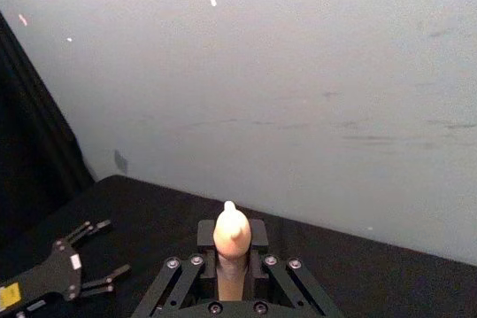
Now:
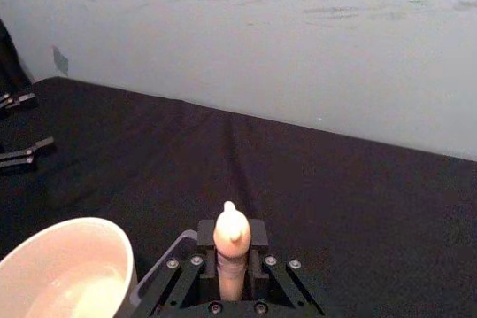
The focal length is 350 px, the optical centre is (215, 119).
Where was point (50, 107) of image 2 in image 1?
[113, 209]
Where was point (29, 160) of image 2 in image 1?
[110, 289]
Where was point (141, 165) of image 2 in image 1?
hidden
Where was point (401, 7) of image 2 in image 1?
[433, 139]
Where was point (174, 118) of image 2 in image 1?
hidden
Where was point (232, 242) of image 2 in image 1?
moved
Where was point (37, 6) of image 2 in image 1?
[102, 118]
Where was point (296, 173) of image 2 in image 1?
[351, 289]
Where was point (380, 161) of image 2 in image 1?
[436, 278]
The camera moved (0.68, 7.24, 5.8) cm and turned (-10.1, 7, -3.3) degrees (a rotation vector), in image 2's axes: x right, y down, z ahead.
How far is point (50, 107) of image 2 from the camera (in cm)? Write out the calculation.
Same point in image 1: (113, 209)
Lens distortion: small
Corrected for the turn = (113, 209) rotated by (10.1, -7, 3.3) degrees = (65, 141)
Disparity in y = 141 - 107 = 34 px
Pixels from centre = 141 - 119 = 22 px
Depth = (focal length * move down - pixels from centre * move ahead) / disparity = (350 * 7.24 - 22 * 5.8) / 34 = (2534 - 127.6) / 34 = 2406.4 / 34 = 70.8 cm
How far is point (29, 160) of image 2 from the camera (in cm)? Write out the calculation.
Same point in image 1: (110, 289)
Lens distortion: small
Corrected for the turn = (110, 289) rotated by (10.1, -7, 3.3) degrees = (62, 217)
Disparity in y = 217 - 160 = 57 px
Pixels from centre = 217 - 119 = 98 px
Depth = (focal length * move down - pixels from centre * move ahead) / disparity = (350 * 7.24 - 98 * 5.8) / 57 = (2534 - 568.4) / 57 = 1965.6 / 57 = 34.5 cm
